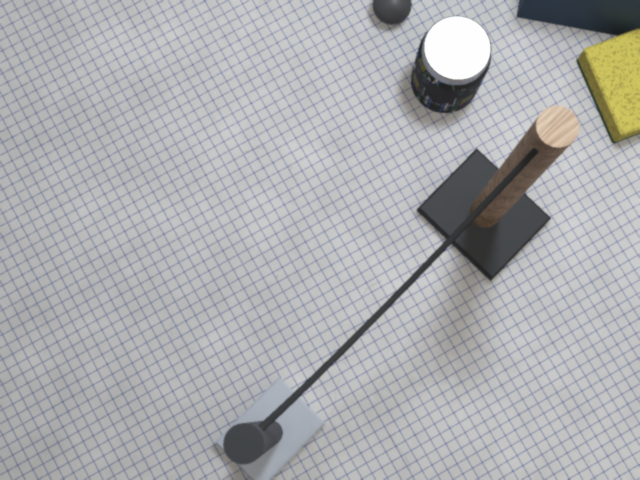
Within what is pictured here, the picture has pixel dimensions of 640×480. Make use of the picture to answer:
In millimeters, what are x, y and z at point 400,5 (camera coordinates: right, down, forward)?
(80, -233, 1050)

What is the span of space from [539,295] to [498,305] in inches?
1.65

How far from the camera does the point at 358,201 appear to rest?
1055 mm

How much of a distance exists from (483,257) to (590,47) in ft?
0.770

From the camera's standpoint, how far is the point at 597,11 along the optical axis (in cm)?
103.6

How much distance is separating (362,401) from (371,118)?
28.3 centimetres

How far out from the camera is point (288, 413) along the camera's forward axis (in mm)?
1006

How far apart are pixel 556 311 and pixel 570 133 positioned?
34.8cm

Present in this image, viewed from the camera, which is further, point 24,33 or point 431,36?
point 24,33

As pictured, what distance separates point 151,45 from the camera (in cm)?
108.0

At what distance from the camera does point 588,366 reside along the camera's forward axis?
1.029 m

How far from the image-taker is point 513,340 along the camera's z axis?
103.3 centimetres

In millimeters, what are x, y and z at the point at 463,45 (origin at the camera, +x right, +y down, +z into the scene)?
(132, -179, 975)

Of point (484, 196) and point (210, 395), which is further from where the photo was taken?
point (210, 395)

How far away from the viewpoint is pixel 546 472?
39.86 inches

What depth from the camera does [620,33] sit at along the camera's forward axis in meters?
1.077

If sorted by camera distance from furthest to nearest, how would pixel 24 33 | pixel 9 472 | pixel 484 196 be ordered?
pixel 24 33 → pixel 9 472 → pixel 484 196
